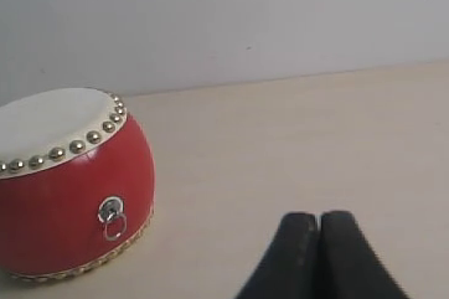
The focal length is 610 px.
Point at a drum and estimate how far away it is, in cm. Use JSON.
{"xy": [55, 170], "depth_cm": 41.2}
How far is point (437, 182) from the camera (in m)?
0.485
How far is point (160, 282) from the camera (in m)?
0.420
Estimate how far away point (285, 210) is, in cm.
47.5
